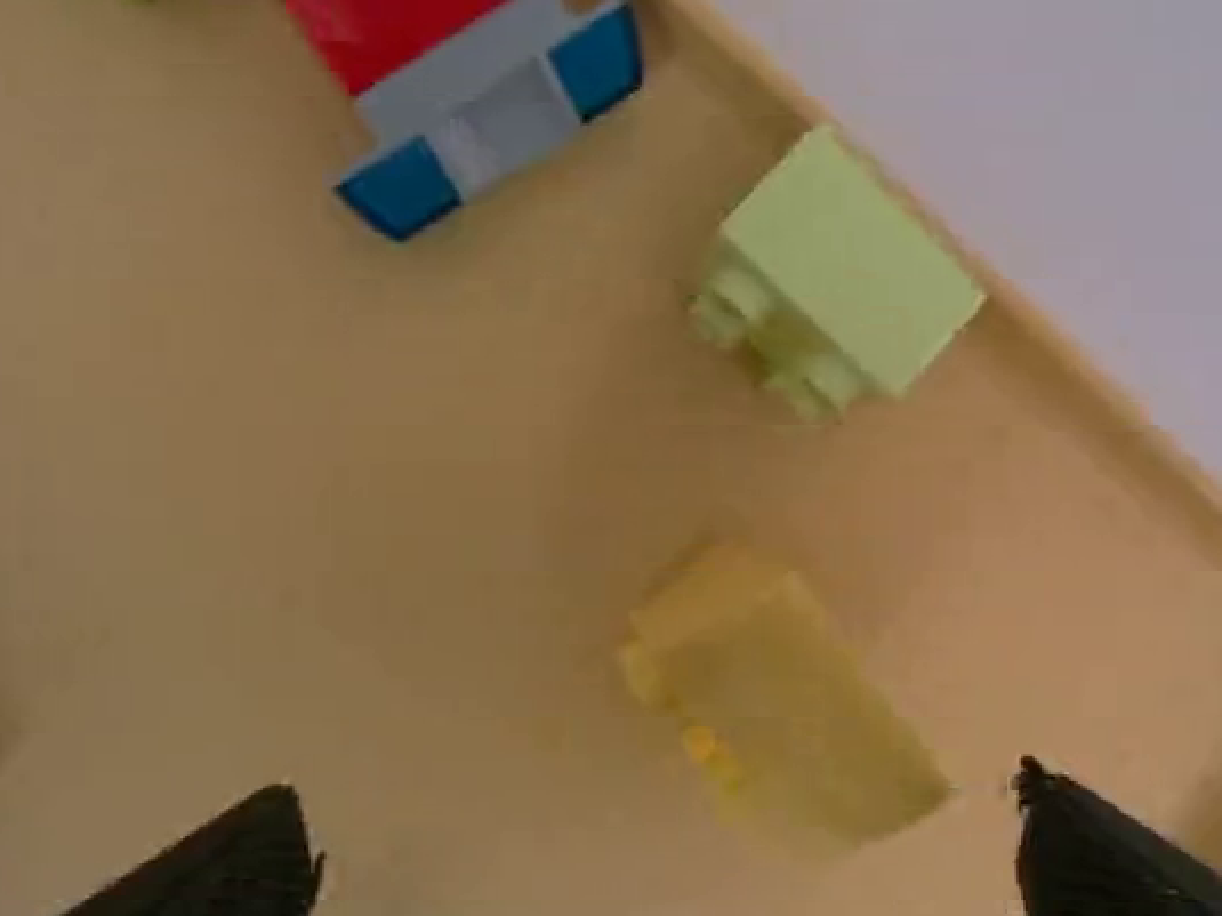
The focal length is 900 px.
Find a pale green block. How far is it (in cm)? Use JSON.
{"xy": [841, 252], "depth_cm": 11.5}
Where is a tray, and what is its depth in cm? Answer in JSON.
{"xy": [300, 499], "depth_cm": 14.0}
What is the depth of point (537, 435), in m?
0.143
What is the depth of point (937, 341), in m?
0.118
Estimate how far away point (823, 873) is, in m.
0.149
